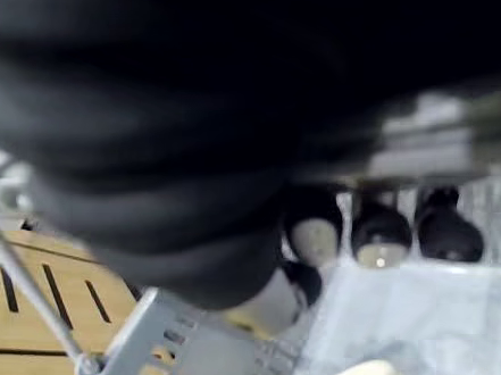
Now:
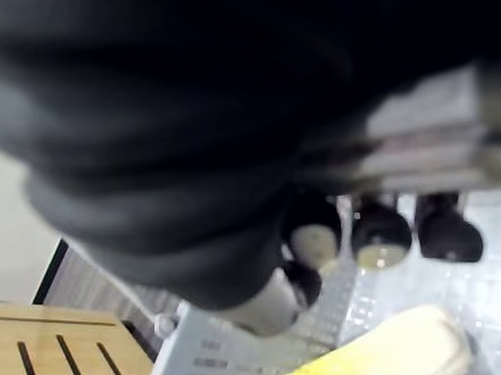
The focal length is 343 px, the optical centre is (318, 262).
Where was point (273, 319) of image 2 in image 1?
on the gripper
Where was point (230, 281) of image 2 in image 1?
on the gripper
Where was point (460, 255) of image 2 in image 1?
on the gripper
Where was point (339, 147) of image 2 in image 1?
on the gripper
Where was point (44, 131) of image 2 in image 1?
on the gripper
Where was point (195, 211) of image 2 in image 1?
on the gripper
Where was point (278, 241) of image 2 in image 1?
on the gripper
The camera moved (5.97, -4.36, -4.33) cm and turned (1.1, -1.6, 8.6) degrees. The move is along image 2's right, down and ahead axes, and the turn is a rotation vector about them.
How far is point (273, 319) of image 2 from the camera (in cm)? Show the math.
Same point in image 1: it moves with the camera, so can't triangulate
Depth ~ 9.8 cm
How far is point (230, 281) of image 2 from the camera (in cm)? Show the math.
Same point in image 1: it moves with the camera, so can't triangulate
Depth ~ 7.6 cm
